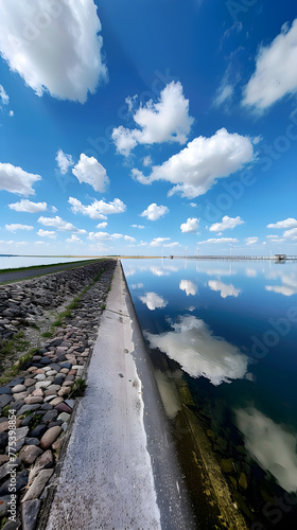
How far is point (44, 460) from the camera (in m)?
2.664
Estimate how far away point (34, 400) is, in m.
3.773
